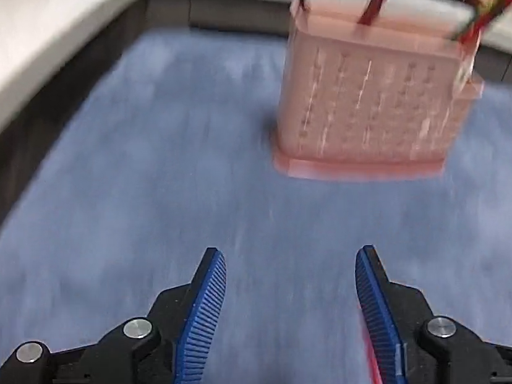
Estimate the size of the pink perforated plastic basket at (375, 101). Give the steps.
Real size ≈ 15.7 cm
Edge pixels: (367, 178), (393, 15)
Size in pixels = sqrt((393 - 367)^2 + (178 - 15)^2) = 165 px
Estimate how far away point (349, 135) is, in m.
0.331
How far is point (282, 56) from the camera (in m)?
0.520
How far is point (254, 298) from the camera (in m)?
0.256
